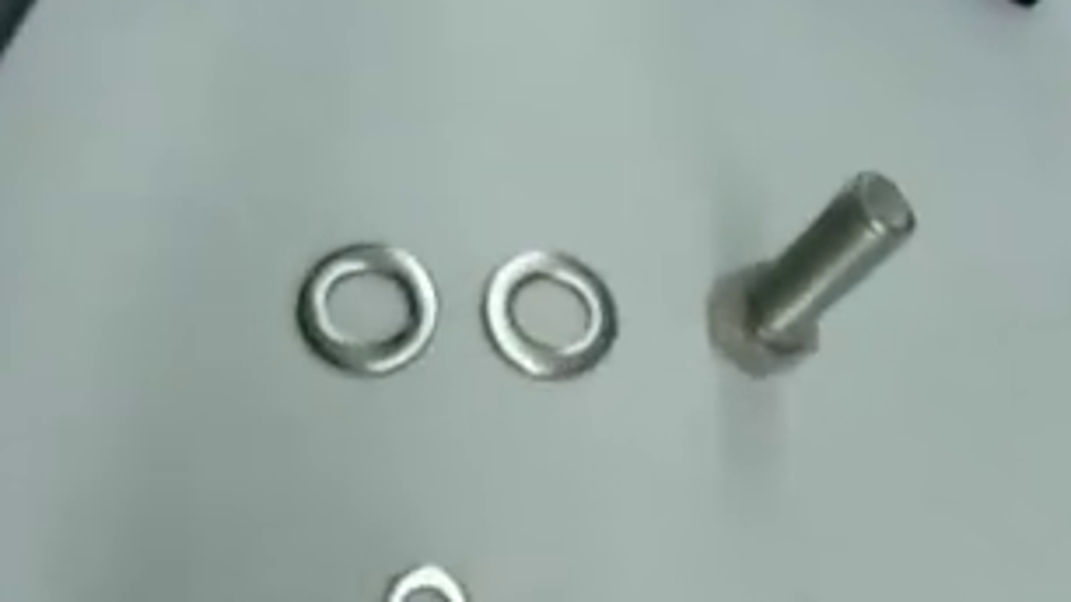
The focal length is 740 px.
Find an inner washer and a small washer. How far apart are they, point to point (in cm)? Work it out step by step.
Inner washer: at (425, 579), depth ≈ 16.3 cm
Small washer: at (533, 358), depth ≈ 18.6 cm
Gap across the image ≈ 5.7 cm
Depth gap = 18.6 - 16.3 = 2.3 cm
Distance = √(gap across the image² + depth gap²) = √(5.7² + 2.3²) = 6.1 cm
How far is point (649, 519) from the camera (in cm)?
17.5
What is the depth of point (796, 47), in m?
0.252
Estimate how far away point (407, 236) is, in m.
0.196
